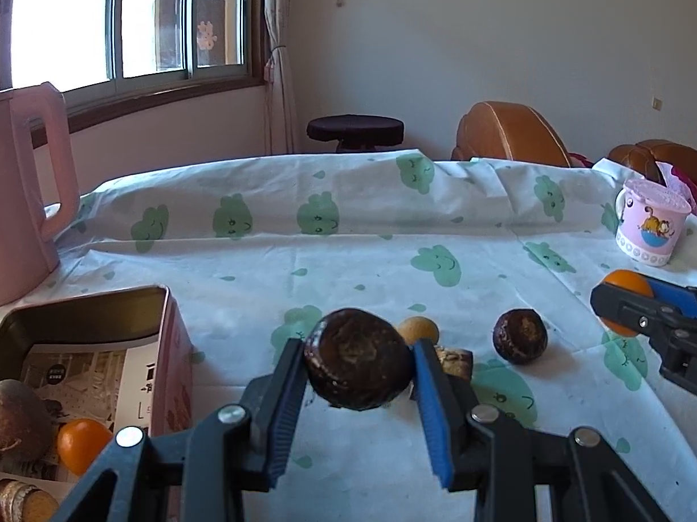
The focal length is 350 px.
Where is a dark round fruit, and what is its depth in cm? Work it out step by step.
Position in the image: (357, 360)
Endpoints: (326, 316), (384, 403)
Span in the image = sqrt((384 - 326)^2 + (403 - 316)^2) = 105 px
Actual span: about 3.4 cm
Distance from the camera = focal length * actual span / span in the image = 350 * 3.4 / 105 = 11.3 cm
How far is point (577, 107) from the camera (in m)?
2.01
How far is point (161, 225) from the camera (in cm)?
33.5
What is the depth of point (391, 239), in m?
0.35
